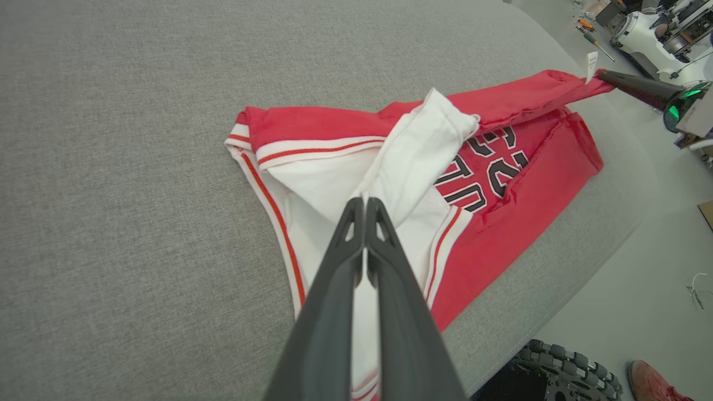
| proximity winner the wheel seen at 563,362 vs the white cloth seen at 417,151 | The white cloth |
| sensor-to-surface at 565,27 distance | 72.3 inches |
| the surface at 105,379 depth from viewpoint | 5.1 inches |
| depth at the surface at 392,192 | 5.6 inches |
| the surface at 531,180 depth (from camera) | 11.3 inches |
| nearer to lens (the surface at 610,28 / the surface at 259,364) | The surface at 259,364 |
